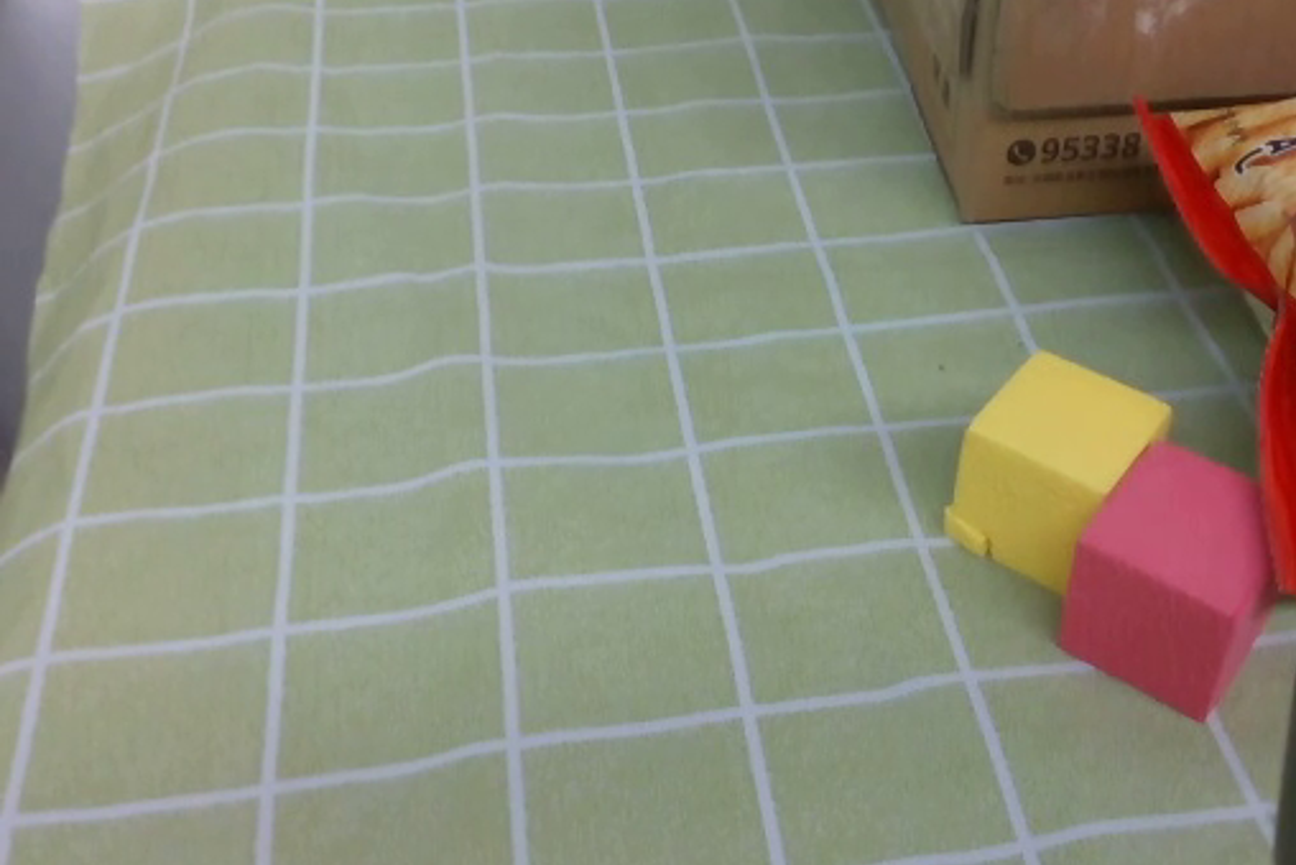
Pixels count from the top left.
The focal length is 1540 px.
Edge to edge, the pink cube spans 40 mm.
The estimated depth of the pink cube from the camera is 318 mm.
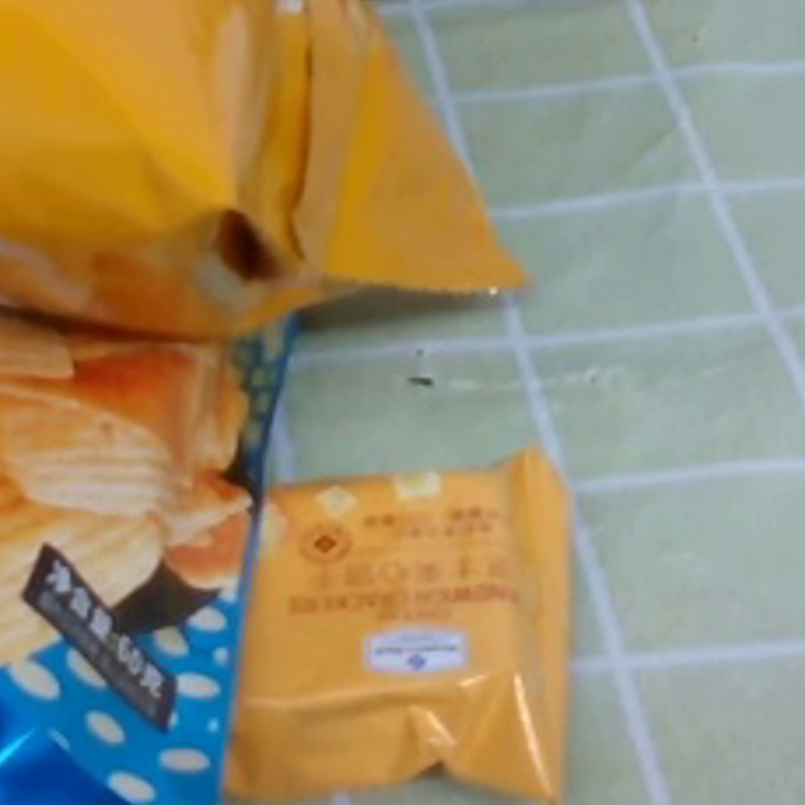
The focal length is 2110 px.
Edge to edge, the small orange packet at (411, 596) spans 49 mm.
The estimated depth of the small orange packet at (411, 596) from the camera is 317 mm.
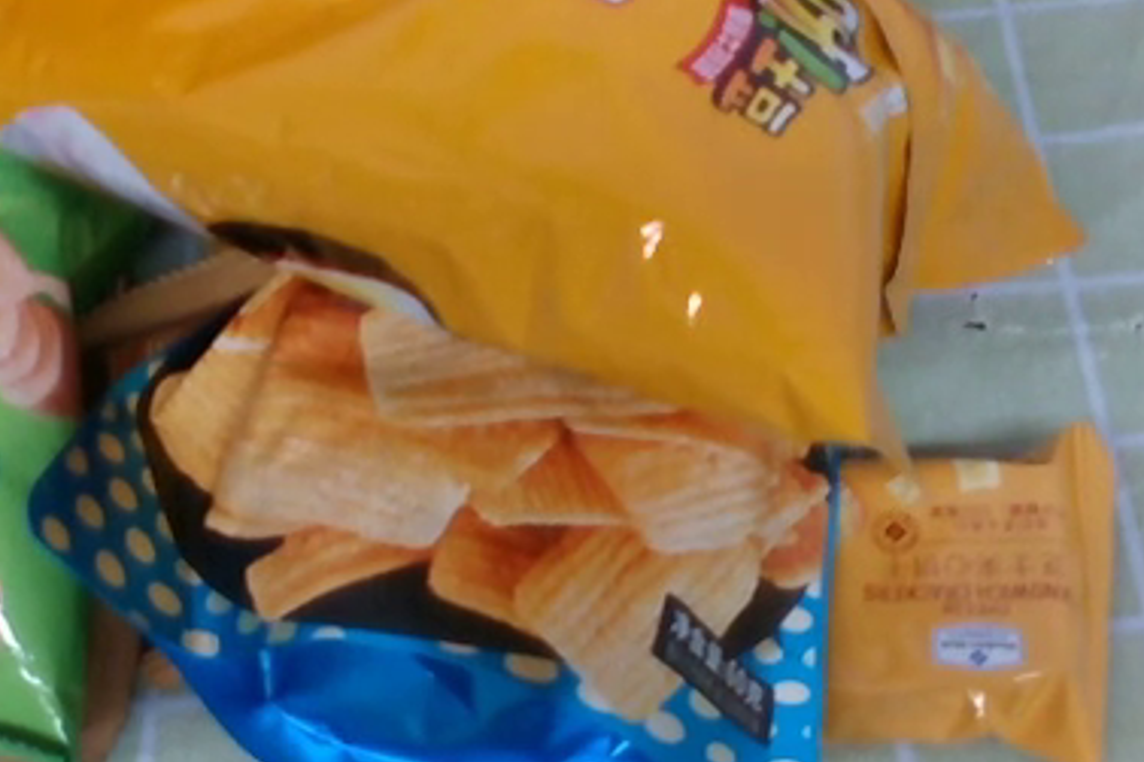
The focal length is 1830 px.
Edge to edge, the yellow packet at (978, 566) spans 47 mm.
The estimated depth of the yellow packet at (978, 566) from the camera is 322 mm.
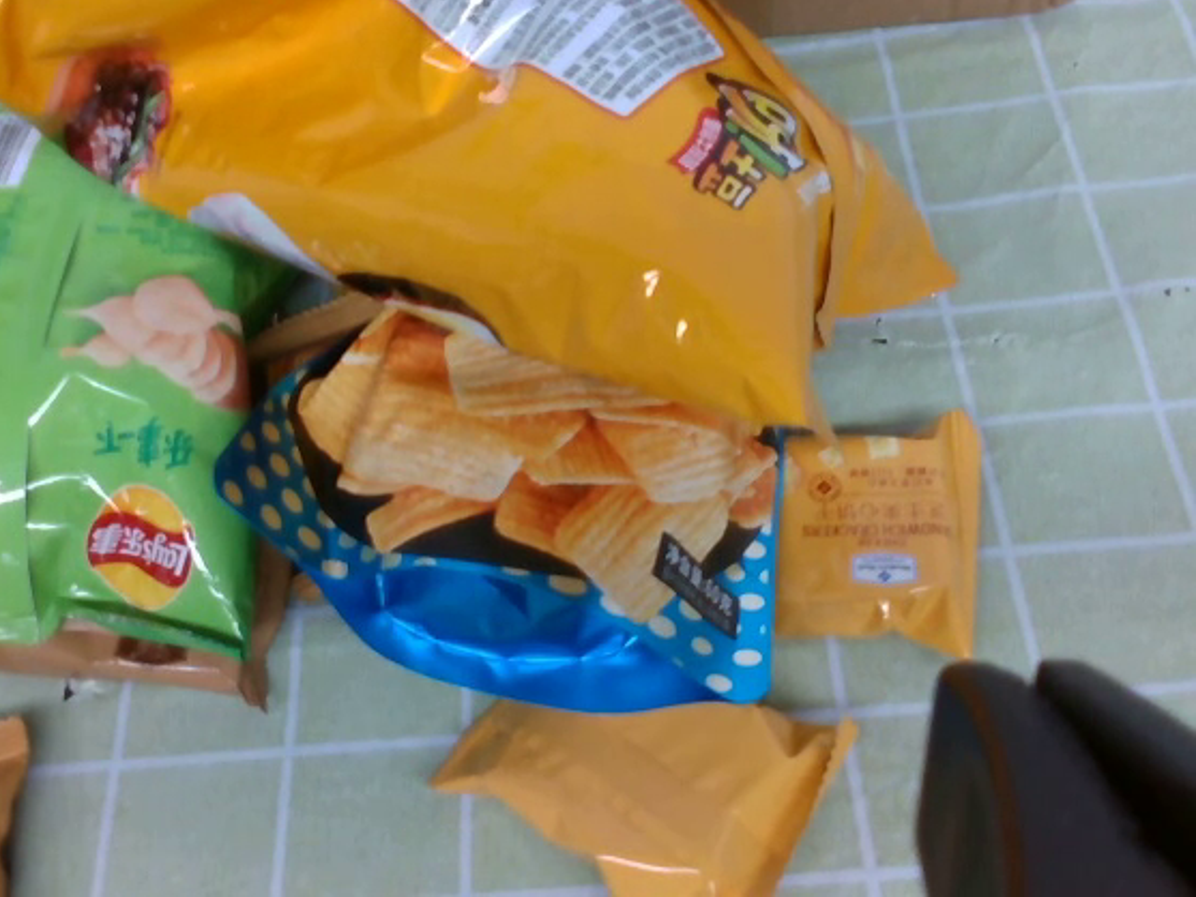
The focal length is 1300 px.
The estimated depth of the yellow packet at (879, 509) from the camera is 322 mm.
